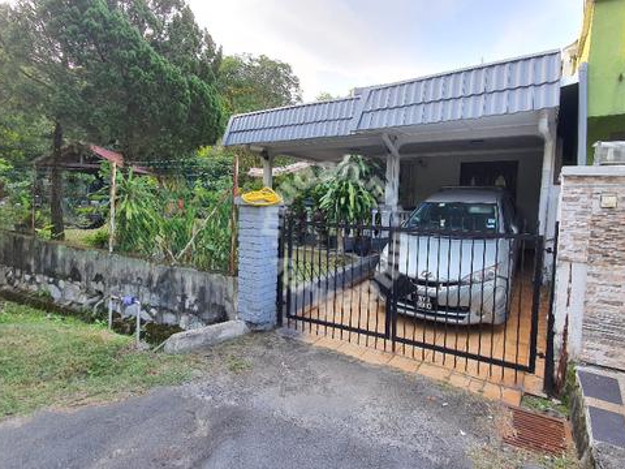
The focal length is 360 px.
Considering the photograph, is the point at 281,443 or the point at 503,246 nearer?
the point at 281,443

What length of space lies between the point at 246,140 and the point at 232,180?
3.52m

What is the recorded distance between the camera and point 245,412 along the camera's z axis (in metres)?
2.73

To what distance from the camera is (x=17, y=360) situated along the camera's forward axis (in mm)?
3475

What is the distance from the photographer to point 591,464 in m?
1.93

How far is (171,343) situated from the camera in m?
3.77

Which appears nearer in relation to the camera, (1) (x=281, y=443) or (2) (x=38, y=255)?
(1) (x=281, y=443)

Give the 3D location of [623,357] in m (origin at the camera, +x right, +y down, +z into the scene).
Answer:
(2.48, 0.98, 2.69)

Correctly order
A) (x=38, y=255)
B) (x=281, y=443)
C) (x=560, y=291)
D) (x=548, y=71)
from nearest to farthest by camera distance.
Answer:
(x=281, y=443) < (x=560, y=291) < (x=548, y=71) < (x=38, y=255)

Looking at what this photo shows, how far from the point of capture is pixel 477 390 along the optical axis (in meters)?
2.99

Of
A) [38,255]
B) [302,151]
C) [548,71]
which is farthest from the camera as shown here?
[302,151]

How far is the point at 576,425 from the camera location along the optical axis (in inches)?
95.0

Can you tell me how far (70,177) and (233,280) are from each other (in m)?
5.91

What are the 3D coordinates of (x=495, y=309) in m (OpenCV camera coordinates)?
(1.98, 0.80, 3.74)

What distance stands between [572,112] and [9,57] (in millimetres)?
10457

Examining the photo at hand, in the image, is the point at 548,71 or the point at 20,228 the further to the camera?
the point at 20,228

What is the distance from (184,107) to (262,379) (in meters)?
8.35

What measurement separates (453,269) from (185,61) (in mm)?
9229

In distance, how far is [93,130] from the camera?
825 centimetres

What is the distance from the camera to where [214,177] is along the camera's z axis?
6.83 m

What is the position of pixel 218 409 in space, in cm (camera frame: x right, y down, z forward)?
(-70, 132, 277)

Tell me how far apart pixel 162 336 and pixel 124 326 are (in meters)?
0.92

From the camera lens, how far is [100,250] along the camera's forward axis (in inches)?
248
